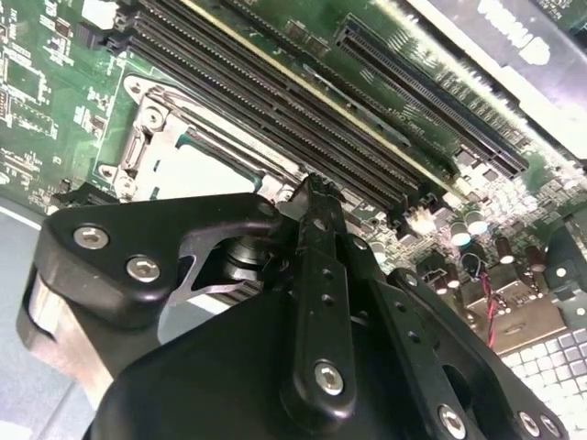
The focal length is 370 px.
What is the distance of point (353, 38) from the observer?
0.12m

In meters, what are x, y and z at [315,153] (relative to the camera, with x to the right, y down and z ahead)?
(0.010, -0.028, 0.158)

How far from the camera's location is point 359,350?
0.266 feet

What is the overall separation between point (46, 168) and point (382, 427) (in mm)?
206

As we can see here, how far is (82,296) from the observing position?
0.220 ft

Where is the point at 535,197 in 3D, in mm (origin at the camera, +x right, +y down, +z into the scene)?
(107, -9, 159)

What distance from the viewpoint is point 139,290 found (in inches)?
2.58

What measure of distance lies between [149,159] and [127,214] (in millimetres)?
98

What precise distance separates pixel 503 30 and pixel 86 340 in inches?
3.54

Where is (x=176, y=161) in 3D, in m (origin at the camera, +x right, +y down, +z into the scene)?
(-0.053, -0.026, 0.167)

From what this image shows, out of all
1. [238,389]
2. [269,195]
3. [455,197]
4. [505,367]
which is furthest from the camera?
[269,195]

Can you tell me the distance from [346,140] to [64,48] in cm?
12.2

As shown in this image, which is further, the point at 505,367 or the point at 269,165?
the point at 269,165

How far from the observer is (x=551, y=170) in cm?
14.9

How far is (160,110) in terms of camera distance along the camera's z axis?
153 mm

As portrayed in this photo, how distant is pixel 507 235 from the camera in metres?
0.17

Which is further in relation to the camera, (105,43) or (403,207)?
(403,207)

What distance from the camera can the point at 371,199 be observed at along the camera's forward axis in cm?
16.9

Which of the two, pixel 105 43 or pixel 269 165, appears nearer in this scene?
pixel 105 43

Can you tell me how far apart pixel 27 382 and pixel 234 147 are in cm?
15.0

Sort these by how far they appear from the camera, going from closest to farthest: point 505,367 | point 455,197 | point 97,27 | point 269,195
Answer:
point 505,367 → point 97,27 → point 455,197 → point 269,195

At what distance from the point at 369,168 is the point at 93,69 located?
0.12 meters

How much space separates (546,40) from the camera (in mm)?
60
